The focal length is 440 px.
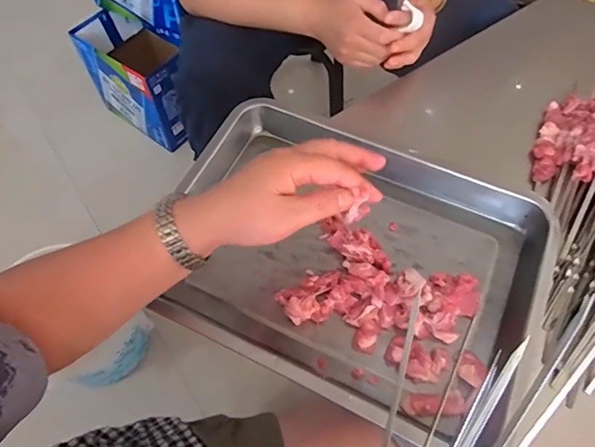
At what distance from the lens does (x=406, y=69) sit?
2.117ft

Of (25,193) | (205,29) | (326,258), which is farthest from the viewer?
(25,193)

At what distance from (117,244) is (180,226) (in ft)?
0.218

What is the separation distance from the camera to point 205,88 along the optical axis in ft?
2.490

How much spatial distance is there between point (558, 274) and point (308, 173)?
1.023 ft

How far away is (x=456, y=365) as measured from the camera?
16.72 inches

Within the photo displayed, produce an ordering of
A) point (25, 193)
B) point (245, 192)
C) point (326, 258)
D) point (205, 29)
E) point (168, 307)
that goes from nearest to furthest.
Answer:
1. point (245, 192)
2. point (168, 307)
3. point (326, 258)
4. point (205, 29)
5. point (25, 193)

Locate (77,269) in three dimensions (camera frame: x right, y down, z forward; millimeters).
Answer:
(-175, 37, 351)

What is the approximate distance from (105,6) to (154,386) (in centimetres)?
94.6

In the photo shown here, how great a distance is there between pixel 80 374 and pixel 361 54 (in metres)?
0.720

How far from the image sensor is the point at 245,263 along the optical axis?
49.3 cm

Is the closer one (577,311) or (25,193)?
(577,311)

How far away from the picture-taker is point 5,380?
0.253 m

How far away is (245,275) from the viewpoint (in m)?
0.490

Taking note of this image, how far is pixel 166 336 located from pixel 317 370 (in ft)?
2.026

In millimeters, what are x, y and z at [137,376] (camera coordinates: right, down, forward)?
(-343, 328, 947)

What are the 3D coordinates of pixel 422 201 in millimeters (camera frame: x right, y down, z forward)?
(151, -26, 541)

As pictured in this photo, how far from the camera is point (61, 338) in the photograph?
0.362 metres

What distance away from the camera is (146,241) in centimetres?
35.1

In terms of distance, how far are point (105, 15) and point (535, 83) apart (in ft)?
3.408

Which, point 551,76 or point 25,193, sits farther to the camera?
point 25,193

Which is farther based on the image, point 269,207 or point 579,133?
point 579,133

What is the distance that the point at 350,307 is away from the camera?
1.487 ft
